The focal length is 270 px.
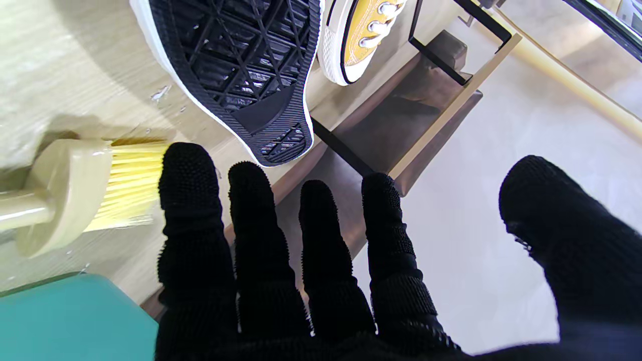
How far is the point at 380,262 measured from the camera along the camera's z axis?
0.11 metres

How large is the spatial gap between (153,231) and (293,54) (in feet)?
0.88

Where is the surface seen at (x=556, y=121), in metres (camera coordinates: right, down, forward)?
(0.629, -0.157, 0.747)

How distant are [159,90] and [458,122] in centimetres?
67.8

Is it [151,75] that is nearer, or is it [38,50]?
[38,50]

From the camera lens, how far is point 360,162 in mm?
418

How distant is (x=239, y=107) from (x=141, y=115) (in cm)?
6.8

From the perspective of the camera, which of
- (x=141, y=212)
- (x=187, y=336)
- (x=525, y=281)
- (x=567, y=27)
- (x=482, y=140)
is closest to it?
(x=187, y=336)

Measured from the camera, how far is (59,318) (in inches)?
7.94

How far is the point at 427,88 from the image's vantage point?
0.71 metres

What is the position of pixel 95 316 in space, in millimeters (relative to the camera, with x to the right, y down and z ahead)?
(-191, 113, 222)

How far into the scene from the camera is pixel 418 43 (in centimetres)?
58.5

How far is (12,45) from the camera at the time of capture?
104 mm

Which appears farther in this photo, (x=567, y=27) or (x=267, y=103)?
(x=567, y=27)

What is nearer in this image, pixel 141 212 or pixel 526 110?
pixel 141 212

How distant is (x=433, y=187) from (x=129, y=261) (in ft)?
1.83

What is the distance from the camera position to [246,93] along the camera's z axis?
165 mm

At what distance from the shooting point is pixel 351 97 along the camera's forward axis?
1.802 ft

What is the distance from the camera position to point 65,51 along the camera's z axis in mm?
120

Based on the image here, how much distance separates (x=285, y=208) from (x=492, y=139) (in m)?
0.54

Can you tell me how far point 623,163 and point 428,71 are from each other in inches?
22.85

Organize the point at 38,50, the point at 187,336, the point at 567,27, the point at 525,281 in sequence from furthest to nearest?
the point at 567,27 → the point at 525,281 → the point at 38,50 → the point at 187,336

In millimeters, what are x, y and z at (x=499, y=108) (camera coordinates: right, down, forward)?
(460, -187, 732)
